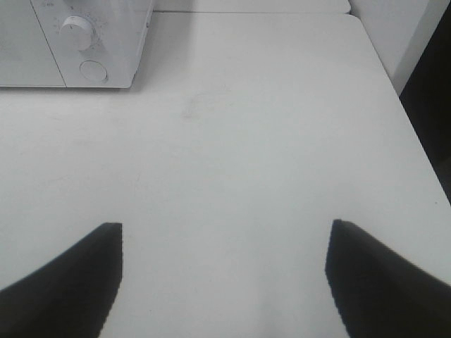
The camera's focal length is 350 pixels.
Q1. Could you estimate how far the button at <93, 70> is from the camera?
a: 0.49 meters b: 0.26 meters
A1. a

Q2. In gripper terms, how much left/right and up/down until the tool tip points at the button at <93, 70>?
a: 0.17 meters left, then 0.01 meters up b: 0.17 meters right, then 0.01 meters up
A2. a

